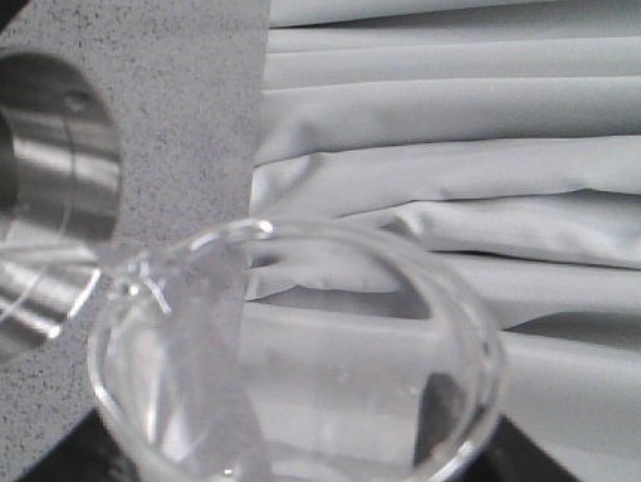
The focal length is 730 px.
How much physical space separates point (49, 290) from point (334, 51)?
1.673 feet

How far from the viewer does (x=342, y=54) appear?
59.4cm

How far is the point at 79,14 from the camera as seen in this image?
1.186ft

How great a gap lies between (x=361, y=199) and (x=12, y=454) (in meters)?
0.314

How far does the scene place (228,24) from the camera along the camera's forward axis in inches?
21.00

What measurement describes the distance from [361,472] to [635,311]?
428mm

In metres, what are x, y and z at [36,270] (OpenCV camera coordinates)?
(-0.047, 0.005, 0.120)

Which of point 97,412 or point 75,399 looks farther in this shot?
point 75,399

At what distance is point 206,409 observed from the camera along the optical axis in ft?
0.377

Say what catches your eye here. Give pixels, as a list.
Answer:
- tilted beaker (294, 397)

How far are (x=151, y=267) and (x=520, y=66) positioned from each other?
0.507 metres

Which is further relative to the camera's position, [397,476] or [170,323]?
[397,476]

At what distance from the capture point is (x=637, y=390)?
510mm

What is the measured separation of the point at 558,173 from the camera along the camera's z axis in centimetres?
51.8

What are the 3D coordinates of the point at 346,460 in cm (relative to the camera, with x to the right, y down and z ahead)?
(0.5, 3.8, 12.9)

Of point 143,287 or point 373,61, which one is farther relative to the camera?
point 373,61

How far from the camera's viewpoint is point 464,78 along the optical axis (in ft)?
1.817

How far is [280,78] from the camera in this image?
60.7cm
